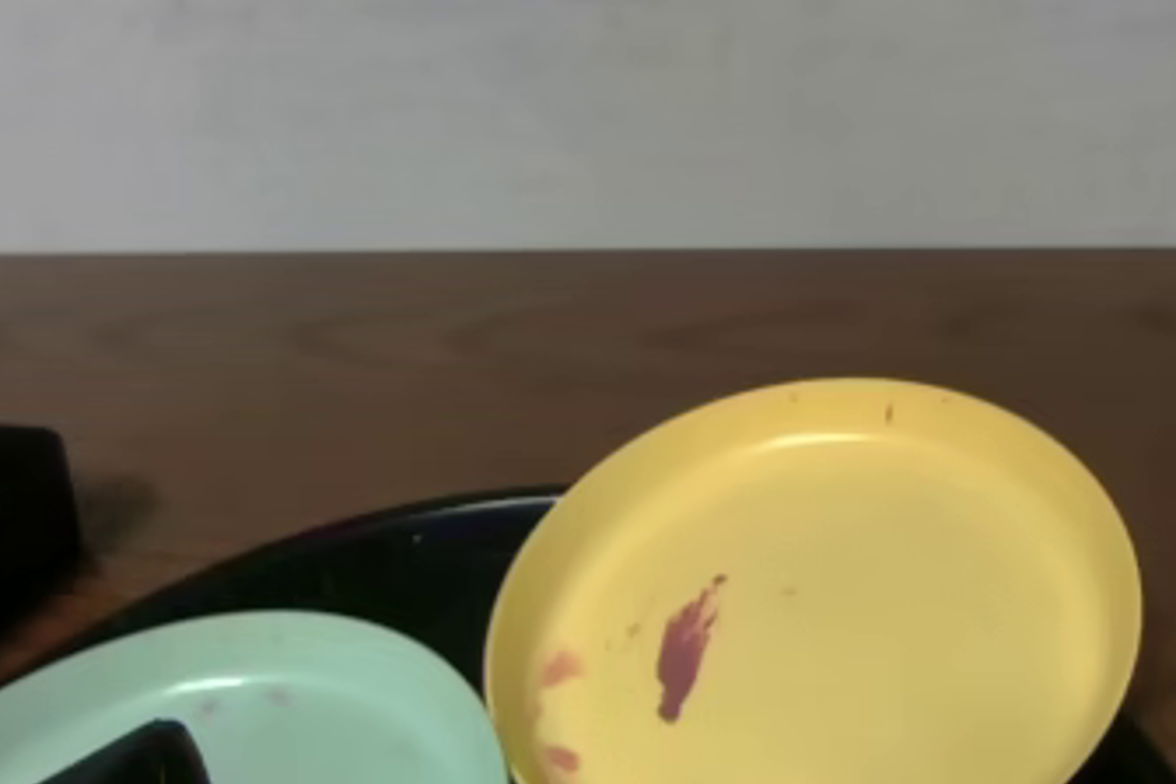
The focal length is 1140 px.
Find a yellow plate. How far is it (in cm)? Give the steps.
Location: (820, 624)
Endpoints: (491, 642), (1135, 642)
Apparent span = 1135 − 491 = 644 px
Real span ≈ 18.0 cm
Depth = focal length × real span ÷ apparent span = 1140 × 18.0 ÷ 644 = 31.9 cm
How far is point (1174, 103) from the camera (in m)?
0.55
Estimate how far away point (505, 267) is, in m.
0.63
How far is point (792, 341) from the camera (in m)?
0.53
